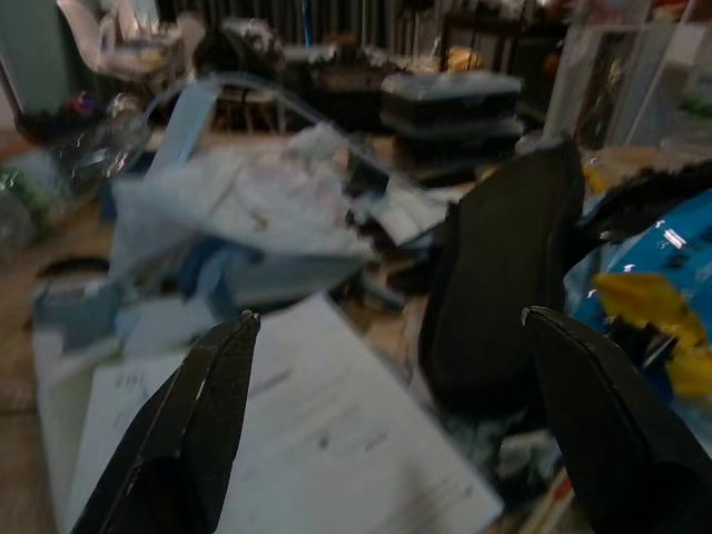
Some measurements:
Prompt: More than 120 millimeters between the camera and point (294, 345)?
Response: Yes.

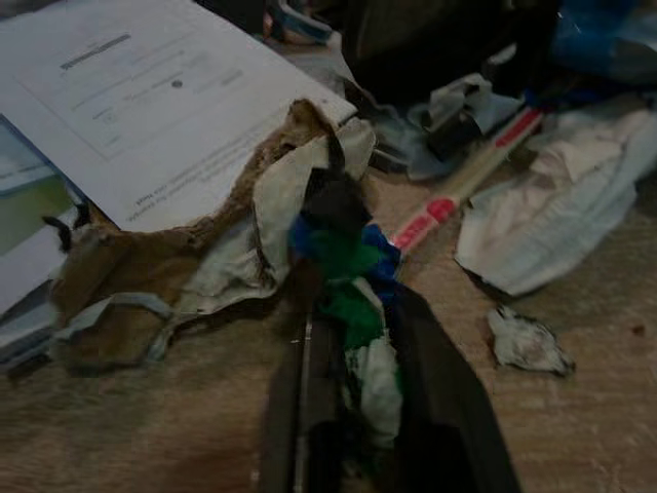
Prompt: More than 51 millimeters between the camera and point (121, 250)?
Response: Yes.

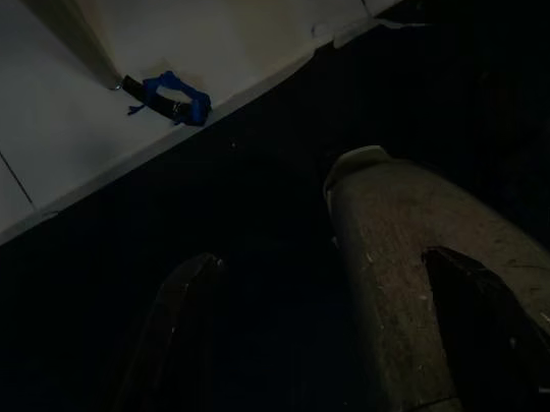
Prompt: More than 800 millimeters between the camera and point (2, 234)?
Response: No.

